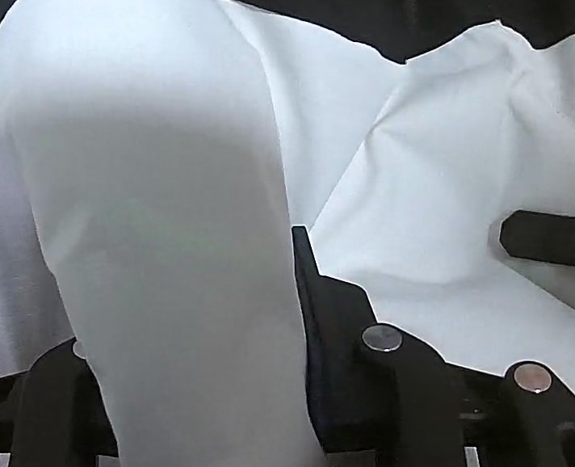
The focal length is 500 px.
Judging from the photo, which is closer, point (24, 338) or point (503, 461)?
point (503, 461)

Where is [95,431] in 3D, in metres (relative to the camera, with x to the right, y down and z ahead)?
(-0.027, 0.031, 0.066)

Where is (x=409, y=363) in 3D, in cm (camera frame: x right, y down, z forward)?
(1.9, 2.1, 7.4)

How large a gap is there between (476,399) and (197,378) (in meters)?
0.044

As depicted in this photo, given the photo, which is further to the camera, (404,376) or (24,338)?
(24,338)

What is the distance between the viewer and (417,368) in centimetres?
7.3

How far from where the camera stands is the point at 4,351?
0.204 metres

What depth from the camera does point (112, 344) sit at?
6.8 cm

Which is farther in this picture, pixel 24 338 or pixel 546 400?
pixel 24 338

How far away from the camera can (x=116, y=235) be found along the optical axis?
70 mm

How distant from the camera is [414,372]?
0.072 m

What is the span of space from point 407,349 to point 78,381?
0.051 metres

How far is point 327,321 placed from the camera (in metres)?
0.086

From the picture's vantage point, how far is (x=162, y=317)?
0.068 meters

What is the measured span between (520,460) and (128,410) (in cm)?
5.6

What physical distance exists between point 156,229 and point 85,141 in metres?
0.019

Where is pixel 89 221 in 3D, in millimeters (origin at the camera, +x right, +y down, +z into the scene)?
(-30, -1, 71)

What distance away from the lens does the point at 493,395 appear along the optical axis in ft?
0.239

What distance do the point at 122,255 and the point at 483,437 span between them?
6.3 cm

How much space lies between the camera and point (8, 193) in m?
0.219
